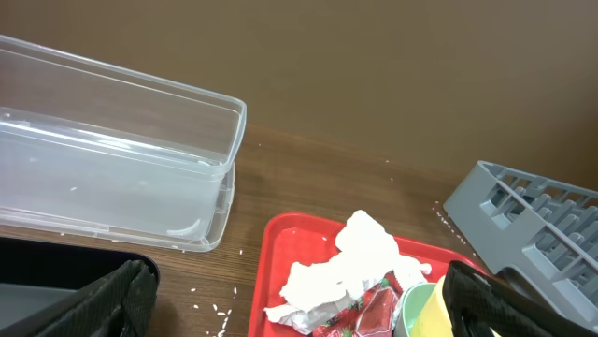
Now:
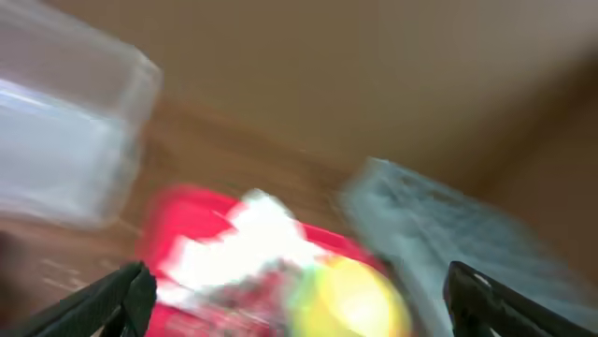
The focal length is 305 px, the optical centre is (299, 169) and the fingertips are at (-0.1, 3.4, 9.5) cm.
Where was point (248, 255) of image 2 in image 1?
[353, 272]
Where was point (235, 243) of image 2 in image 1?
[339, 263]
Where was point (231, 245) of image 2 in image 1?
[335, 265]
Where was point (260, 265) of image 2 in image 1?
[365, 283]
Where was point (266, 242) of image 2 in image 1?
[369, 259]
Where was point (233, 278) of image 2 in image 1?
[340, 297]
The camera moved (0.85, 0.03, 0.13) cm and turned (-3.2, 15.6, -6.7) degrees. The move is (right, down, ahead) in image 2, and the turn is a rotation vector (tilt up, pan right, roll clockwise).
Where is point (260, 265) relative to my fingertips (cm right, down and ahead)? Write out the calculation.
Same point in image 1: (365, 283)
Lens distortion: small
Without the rotation = (365, 283) rotated by (3.2, -15.6, 6.7) degrees = (268, 264)
Shift in x = 268 − 260 = 8 px, too small to triangulate
Depth ≈ 29.6 cm
Right of the camera = (x − centre x) × depth / focal length = (260 − 299) × 29.6 / 305 = -3.8 cm
Down from the camera = (y − centre y) × depth / focal length = (265 − 169) × 29.6 / 305 = 9.3 cm
From the fingertips = (right, down, depth) − fingertips = (-3.8, 9.3, 29.6) − (-0.1, 3.4, 9.5) = (-3.7, 5.9, 20.1) cm
Would the fingertips close on that exact spot? no
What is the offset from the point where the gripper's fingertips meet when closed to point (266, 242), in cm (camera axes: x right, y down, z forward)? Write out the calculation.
Same point in image 1: (369, 259)
Lens distortion: small
Without the rotation = (369, 259) rotated by (3.2, -15.6, 6.7) degrees = (275, 242)
Shift in x = 275 − 266 = 9 px, too small to triangulate
Depth ≈ 34.7 cm
Right of the camera = (x − centre x) × depth / focal length = (266 − 299) × 34.7 / 305 = -3.8 cm
Down from the camera = (y − centre y) × depth / focal length = (242 − 169) × 34.7 / 305 = 8.3 cm
From the fingertips = (right, down, depth) − fingertips = (-3.8, 8.3, 34.7) − (-0.1, 3.4, 9.5) = (-3.7, 4.9, 25.2) cm
Would the fingertips close on that exact spot? no
